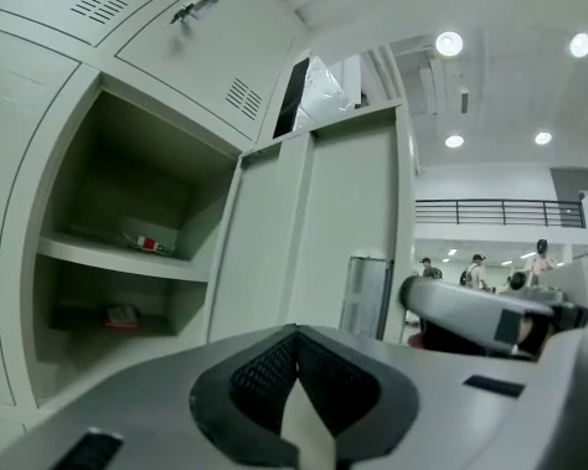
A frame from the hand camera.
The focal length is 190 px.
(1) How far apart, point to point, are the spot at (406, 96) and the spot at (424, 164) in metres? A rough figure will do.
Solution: 2.6
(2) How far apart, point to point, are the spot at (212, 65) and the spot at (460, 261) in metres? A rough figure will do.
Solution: 6.1
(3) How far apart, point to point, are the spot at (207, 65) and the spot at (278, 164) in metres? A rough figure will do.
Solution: 0.2
